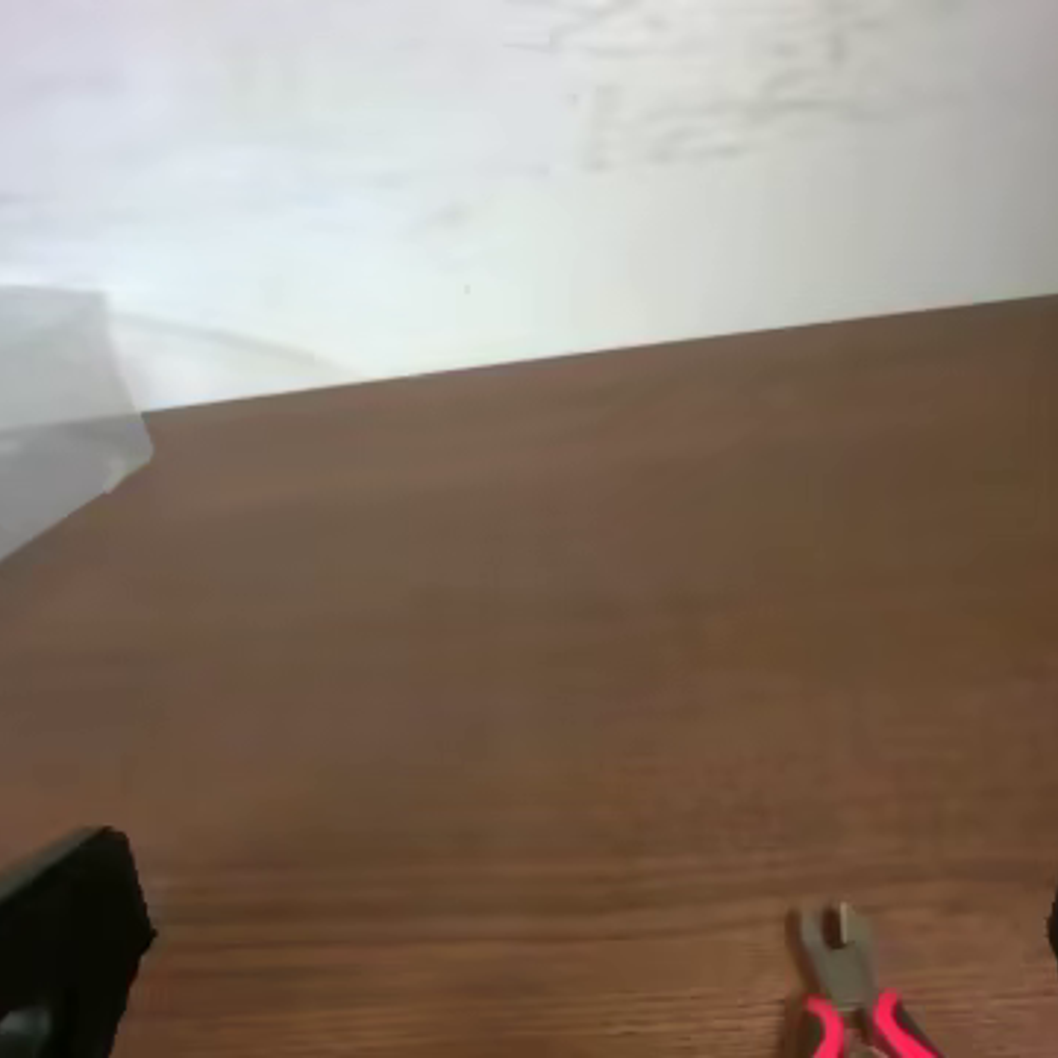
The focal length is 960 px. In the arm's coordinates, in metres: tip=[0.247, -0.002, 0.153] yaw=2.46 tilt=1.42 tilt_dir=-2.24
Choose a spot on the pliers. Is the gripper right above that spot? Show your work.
Pliers: at (841, 1012)
Where the gripper would land: below the image
Offset right in the image ≈ 0.043 m
Offset up in the image ≈ 0.074 m
Image right, in the arm's axes = (cos(yaw), sin(yaw)) = (cos(2.46), sin(2.46)) = (-0.777, 0.630)
Image up, in the arm's axes = (-sin(yaw), cos(yaw)) = (-0.630, -0.777)
Move = offset right × image right + offset up × image up = 0.043 × (-0.777, 0.630) + 0.074 × (-0.630, -0.777) = (-0.080, -0.030) m
Goal = tip + move = (0.247, -0.002) + (-0.080, -0.030) = (0.167, -0.032) m
Length of the move = √((-0.080)² + (-0.030)²) = 0.085 m
Lined up (within 0.02 m)? 0.085 ≥ 0.02, so no
